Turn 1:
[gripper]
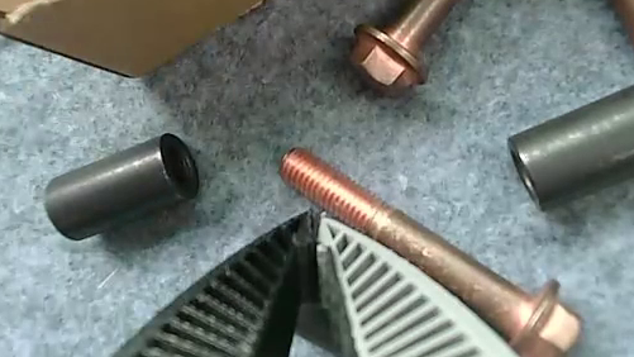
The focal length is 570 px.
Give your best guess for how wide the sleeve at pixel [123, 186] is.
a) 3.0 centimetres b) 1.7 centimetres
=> b
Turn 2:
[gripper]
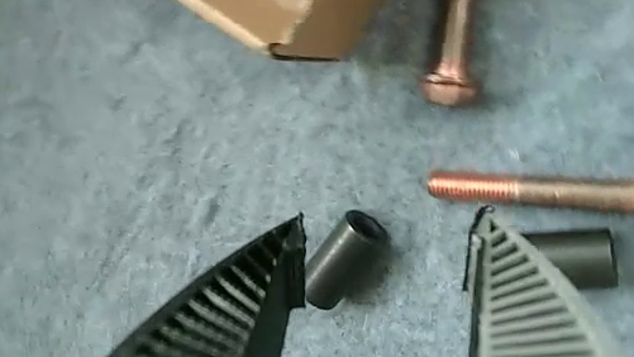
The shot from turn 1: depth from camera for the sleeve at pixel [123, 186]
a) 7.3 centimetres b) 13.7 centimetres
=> b
